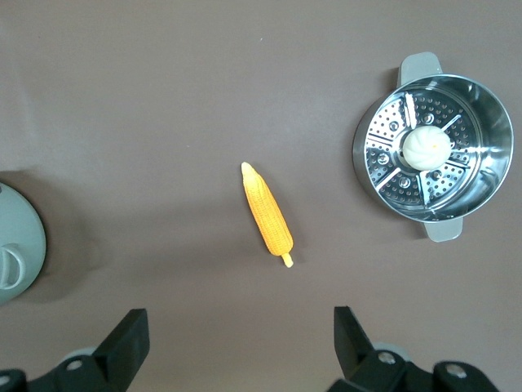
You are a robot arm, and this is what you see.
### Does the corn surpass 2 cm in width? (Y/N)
Y

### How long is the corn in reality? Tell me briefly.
The physical length of the corn comes to roughly 21.3 cm.

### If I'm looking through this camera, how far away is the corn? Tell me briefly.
The depth of the corn is 56.7 cm.

